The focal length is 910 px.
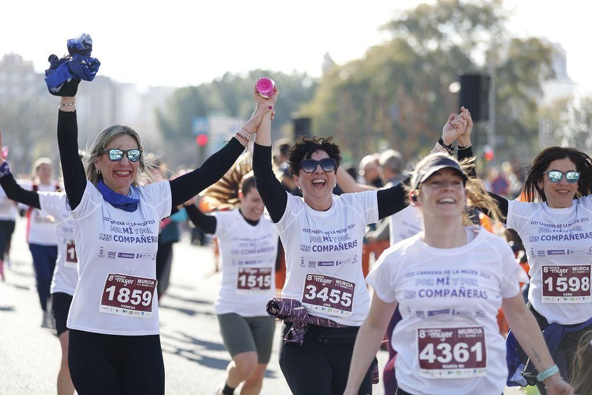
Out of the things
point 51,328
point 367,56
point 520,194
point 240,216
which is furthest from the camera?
point 367,56

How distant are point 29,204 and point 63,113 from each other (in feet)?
6.66

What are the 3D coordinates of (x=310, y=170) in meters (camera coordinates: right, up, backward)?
(0.08, 0.15, -5.17)

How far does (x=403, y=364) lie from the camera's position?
12.9 ft

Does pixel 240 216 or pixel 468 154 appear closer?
pixel 468 154

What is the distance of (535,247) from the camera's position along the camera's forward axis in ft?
18.5

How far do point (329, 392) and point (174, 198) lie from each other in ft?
4.42

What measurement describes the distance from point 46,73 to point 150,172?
3.66 feet

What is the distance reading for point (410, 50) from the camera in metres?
53.1

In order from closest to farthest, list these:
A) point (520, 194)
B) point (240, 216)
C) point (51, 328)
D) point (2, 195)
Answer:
point (520, 194) < point (240, 216) < point (51, 328) < point (2, 195)

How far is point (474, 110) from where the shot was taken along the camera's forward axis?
13820mm

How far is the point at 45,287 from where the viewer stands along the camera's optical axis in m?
10.7

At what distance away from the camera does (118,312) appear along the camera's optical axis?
4660 mm

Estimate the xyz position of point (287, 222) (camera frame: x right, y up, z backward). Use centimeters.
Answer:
(-5, -14, -514)

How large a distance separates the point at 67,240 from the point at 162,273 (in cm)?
445

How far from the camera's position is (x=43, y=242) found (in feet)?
36.1

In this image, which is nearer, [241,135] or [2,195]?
[241,135]

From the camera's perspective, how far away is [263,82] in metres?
5.02

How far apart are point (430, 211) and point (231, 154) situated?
1484mm

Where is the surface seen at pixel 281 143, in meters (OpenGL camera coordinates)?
(-0.17, 0.60, -10.18)

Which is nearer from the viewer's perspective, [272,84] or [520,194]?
[272,84]

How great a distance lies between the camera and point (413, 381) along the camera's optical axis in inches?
152

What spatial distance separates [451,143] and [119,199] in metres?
1.91
